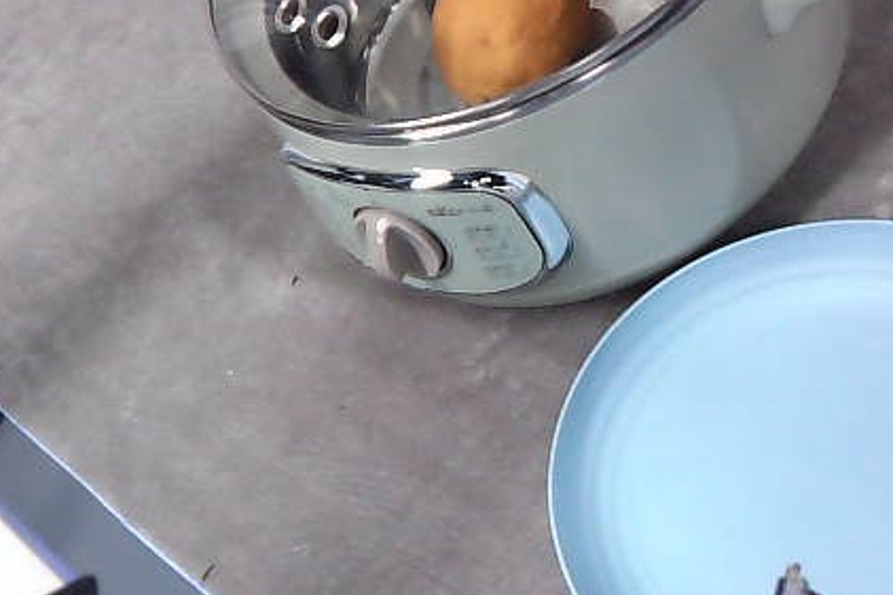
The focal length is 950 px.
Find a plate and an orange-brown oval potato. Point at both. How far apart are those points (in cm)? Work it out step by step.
Plate: at (860, 401), depth ≈ 36.2 cm
Orange-brown oval potato: at (513, 7), depth ≈ 38.3 cm
Gap across the image ≈ 20.4 cm
Depth gap = 38.3 - 36.2 = 2.1 cm
Distance = sqrt(gap across the image^2 + depth gap^2) = sqrt(20.4^2 + 2.1^2) = 20.5 cm
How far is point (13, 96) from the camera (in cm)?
69.6
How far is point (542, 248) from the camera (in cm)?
36.0
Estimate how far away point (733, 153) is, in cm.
35.7
